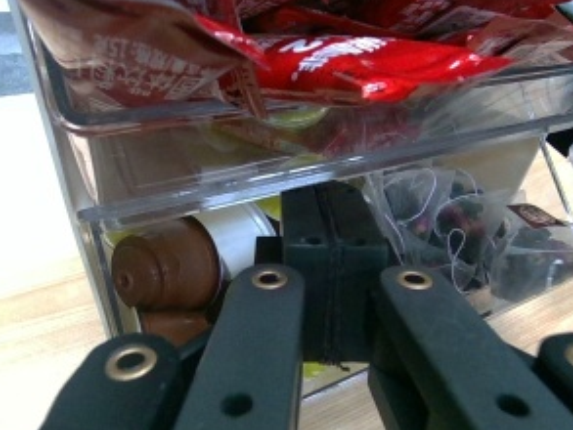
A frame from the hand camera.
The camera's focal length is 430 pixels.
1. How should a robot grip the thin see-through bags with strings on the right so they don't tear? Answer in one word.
Gently
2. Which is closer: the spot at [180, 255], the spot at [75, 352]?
the spot at [180, 255]
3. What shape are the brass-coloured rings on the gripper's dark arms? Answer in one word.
Round
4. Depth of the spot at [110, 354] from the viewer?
~6 centimetres
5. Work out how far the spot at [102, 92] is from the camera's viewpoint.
~7 centimetres
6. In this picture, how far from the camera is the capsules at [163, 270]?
~19 centimetres
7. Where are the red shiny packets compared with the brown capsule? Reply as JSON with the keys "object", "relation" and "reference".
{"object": "red shiny packets", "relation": "above", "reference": "brown capsule"}
